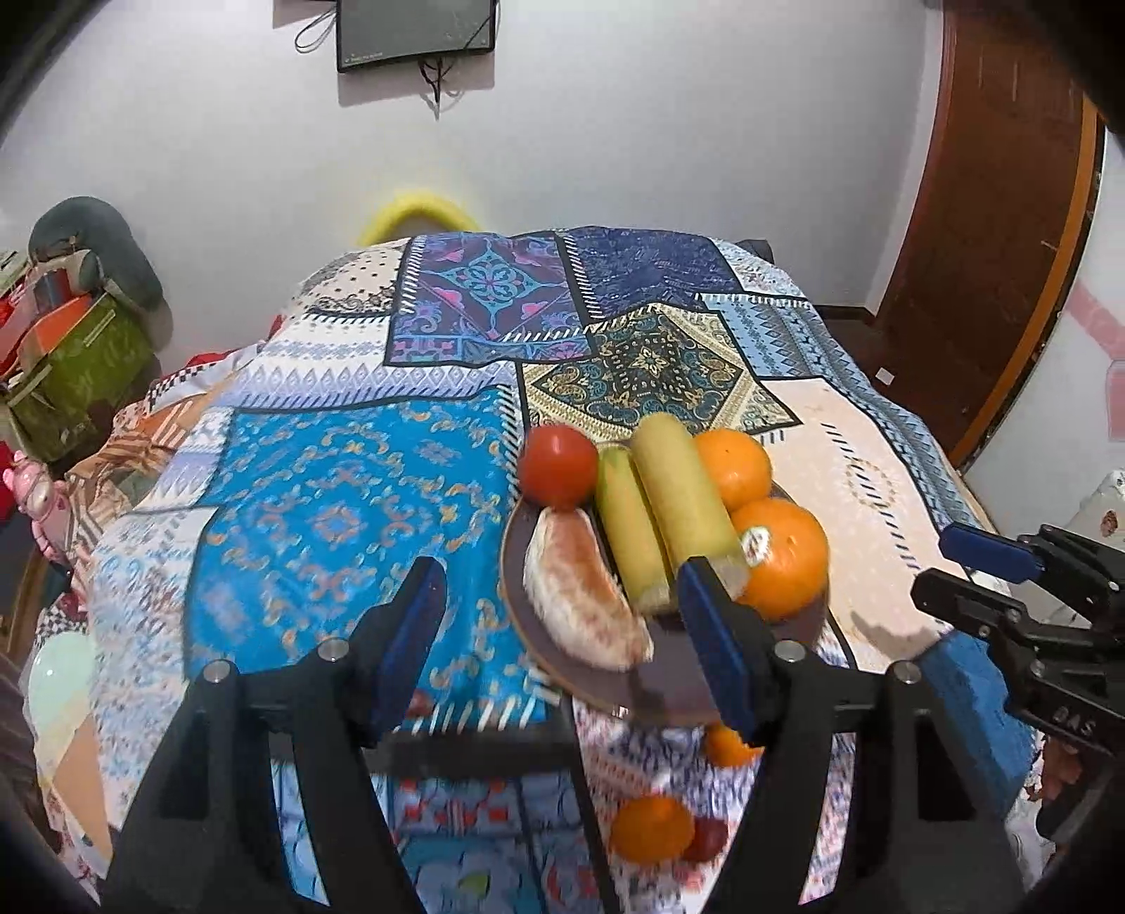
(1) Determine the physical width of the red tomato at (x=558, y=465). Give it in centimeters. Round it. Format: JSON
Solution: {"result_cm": 4}
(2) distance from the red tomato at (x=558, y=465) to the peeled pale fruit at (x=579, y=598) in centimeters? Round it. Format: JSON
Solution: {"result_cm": 7}
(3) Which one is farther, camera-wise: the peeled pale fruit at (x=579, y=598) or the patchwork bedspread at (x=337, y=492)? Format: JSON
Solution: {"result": "patchwork bedspread"}
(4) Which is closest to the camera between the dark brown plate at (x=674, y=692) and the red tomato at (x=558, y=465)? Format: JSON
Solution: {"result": "dark brown plate"}
